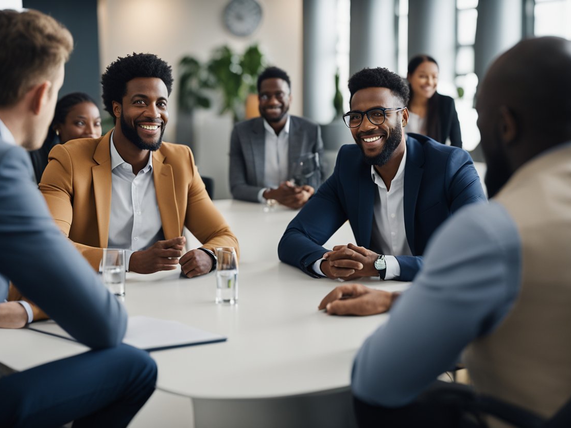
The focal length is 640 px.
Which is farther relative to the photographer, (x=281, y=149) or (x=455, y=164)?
(x=281, y=149)

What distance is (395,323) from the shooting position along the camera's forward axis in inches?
38.1

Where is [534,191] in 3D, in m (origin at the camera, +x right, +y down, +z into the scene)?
(0.37, -0.03, 0.95)

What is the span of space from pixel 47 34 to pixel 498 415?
105 centimetres

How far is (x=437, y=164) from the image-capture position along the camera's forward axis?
235 cm

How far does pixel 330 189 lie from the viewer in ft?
8.40

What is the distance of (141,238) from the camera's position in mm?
2557

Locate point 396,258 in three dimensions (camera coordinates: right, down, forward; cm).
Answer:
(35, 14, 200)

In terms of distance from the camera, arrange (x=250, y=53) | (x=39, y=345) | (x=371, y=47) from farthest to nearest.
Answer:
(x=250, y=53) → (x=371, y=47) → (x=39, y=345)

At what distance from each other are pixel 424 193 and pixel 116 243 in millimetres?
1221

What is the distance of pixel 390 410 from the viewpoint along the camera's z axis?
1.03 m

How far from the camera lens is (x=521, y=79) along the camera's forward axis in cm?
100

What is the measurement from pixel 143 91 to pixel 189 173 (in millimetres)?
391

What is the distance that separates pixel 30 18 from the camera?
1.23m

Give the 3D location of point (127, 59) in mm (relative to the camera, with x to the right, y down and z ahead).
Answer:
(-666, -652, 2670)

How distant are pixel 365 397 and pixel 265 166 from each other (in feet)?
13.2

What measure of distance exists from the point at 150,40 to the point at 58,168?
823 cm

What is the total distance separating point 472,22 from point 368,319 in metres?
6.29

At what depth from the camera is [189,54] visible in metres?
10.2

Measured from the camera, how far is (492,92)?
104 cm

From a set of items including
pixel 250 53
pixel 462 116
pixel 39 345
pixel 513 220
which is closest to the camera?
pixel 513 220

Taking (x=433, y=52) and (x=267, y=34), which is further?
(x=267, y=34)

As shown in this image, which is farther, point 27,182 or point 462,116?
point 462,116
